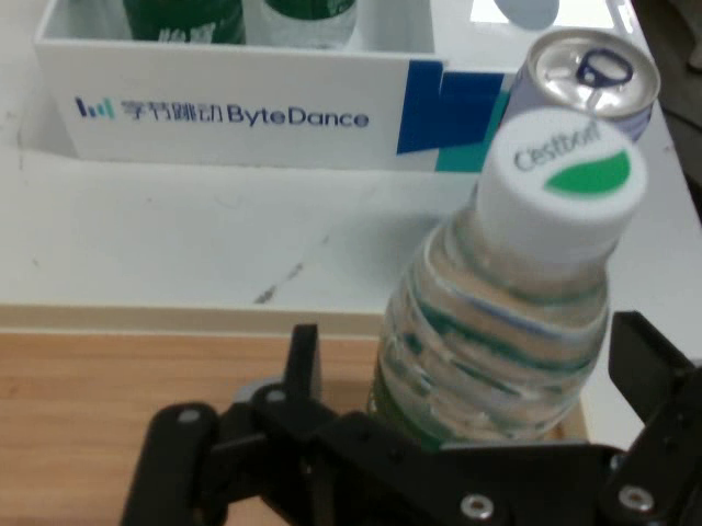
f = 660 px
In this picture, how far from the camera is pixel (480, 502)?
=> Roughly 9.6cm.
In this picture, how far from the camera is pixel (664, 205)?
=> Roughly 38.8cm.
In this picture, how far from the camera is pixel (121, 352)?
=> Roughly 29.8cm.
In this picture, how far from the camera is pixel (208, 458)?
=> Roughly 12.1cm.
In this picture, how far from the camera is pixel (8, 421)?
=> Roughly 27.8cm.
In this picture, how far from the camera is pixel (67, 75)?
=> Roughly 32.6cm.
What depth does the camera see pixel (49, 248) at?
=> Roughly 34.3cm.
